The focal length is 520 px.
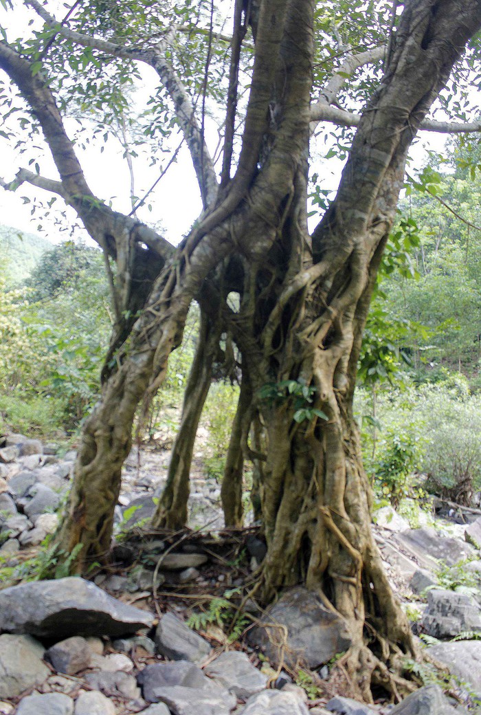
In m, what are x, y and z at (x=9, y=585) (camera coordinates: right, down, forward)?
(-1.55, 1.52, 3.49)

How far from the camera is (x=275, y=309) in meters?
3.66

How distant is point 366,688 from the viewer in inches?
119

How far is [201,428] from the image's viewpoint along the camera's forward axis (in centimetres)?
1032

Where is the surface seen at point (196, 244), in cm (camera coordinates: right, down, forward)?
(-31, -80, 372)

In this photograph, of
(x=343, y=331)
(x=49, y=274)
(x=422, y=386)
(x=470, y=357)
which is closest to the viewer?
(x=343, y=331)

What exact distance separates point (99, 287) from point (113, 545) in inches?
243

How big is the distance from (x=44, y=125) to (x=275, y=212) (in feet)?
7.28

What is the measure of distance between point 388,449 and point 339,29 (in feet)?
17.7

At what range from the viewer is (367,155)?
362cm

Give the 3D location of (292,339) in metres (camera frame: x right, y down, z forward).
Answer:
(0.35, -0.12, 3.56)

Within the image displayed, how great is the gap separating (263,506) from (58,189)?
3.12 meters

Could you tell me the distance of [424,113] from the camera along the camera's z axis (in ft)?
12.1

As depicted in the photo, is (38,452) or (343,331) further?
(38,452)

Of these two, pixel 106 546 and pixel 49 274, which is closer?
pixel 106 546

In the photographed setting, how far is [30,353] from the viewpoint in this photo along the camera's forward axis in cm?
967

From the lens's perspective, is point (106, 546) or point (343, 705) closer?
point (343, 705)

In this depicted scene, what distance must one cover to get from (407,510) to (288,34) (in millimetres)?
6139

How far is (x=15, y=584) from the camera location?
3504 mm

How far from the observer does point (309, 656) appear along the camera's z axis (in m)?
3.14

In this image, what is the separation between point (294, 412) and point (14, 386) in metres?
8.41

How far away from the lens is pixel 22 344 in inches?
376

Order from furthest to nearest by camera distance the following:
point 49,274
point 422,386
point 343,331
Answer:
point 49,274
point 422,386
point 343,331
